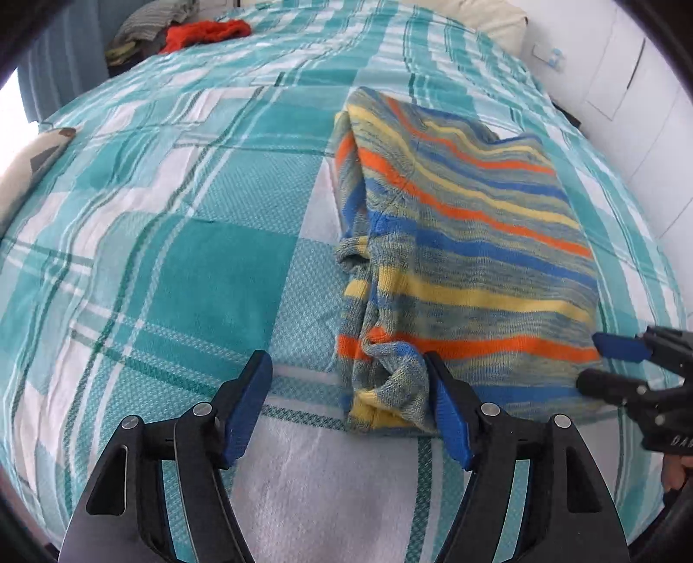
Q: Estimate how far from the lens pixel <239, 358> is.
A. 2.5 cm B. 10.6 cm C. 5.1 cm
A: B. 10.6 cm
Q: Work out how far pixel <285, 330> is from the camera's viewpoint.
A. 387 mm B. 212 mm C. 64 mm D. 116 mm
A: D. 116 mm
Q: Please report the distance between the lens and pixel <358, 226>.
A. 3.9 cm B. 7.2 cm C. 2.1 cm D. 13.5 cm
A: D. 13.5 cm
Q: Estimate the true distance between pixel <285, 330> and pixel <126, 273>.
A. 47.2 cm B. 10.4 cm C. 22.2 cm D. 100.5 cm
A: B. 10.4 cm
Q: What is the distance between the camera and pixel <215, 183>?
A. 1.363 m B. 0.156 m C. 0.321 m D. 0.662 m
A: B. 0.156 m
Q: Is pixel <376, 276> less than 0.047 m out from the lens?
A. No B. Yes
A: A. No
